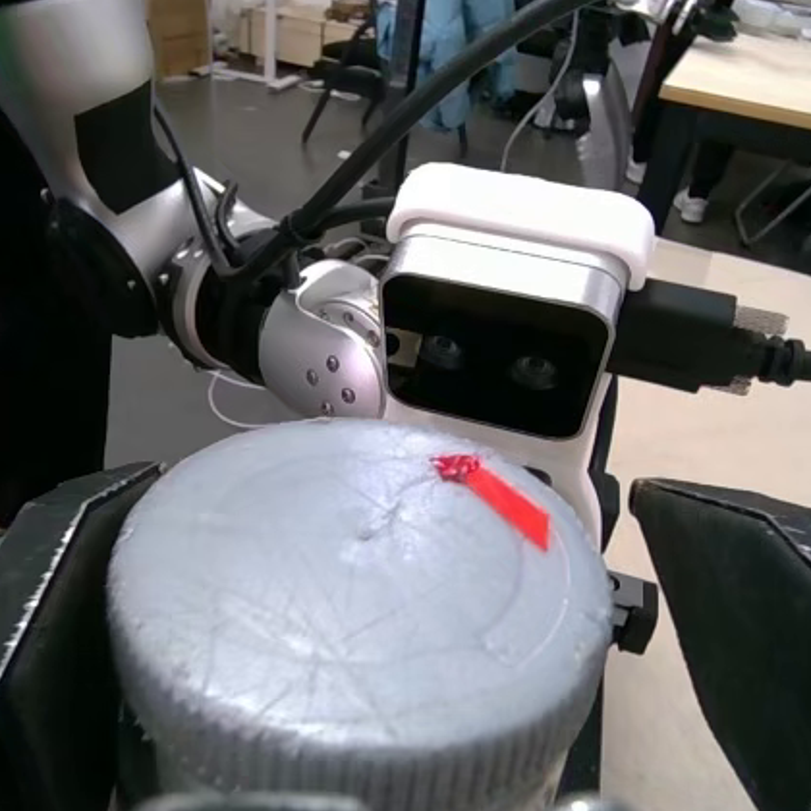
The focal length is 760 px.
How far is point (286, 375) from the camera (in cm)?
30.1
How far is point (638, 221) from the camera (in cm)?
14.8
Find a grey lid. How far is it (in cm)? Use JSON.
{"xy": [333, 624], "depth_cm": 6.5}
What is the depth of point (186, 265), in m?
0.314
